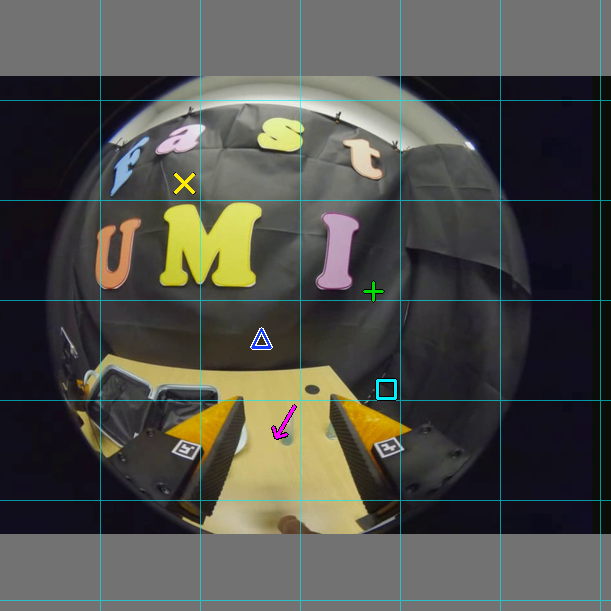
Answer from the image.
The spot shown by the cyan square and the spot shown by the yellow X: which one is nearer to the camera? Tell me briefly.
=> The spot shown by the yellow X, it seems.
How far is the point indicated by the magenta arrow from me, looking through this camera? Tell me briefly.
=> 45.7cm from the camera.
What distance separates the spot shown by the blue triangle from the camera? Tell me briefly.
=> Looks like 75.0cm.
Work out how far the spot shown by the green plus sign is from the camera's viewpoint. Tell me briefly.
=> 86.8cm or so.
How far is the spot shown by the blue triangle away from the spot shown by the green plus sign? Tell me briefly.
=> ~51.7cm
